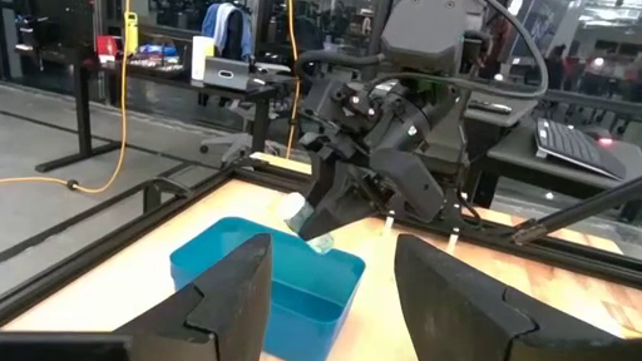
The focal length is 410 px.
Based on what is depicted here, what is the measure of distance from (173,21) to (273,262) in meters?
4.034

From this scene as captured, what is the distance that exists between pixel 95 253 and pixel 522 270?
0.631 meters

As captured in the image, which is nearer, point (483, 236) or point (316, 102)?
point (316, 102)

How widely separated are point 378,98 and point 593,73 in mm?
3995

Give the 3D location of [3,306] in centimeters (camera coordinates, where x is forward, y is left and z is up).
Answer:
(36.8, 30.7, -12.2)

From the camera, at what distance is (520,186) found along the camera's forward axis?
1193 mm

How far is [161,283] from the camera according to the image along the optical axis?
47.1 centimetres

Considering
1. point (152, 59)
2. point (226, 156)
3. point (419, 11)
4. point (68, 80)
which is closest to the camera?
point (419, 11)

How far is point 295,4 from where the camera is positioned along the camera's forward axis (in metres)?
3.706

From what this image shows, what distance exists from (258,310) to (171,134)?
4143 millimetres

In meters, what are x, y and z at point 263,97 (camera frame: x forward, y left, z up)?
(2.454, 0.350, 0.506)

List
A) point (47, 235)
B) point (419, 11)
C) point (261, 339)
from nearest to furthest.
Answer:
1. point (261, 339)
2. point (419, 11)
3. point (47, 235)

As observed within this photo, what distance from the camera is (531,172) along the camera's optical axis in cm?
108.7

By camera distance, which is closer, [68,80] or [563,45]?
[563,45]

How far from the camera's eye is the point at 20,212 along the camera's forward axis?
2185mm

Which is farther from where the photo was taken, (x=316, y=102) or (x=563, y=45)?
(x=563, y=45)

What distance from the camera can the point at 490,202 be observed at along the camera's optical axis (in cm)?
119.1

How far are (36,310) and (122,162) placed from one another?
9.891 feet

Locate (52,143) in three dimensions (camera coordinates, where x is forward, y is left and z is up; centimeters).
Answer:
(322.3, 223.8, 30.8)

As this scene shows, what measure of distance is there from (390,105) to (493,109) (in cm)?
95.4

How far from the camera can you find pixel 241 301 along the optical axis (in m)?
0.069

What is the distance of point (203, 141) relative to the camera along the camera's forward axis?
3889 mm

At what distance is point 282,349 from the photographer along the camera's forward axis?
1.281 ft
